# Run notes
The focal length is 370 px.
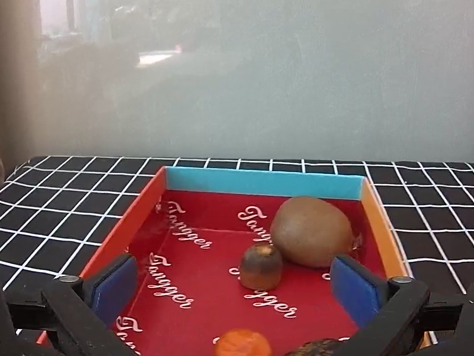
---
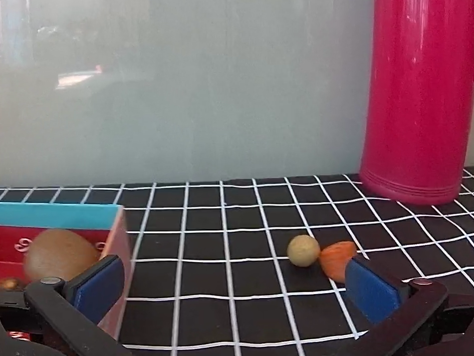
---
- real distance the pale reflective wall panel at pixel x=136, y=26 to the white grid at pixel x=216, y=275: 30.9 centimeters
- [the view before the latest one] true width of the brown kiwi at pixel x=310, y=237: 6.3 centimeters
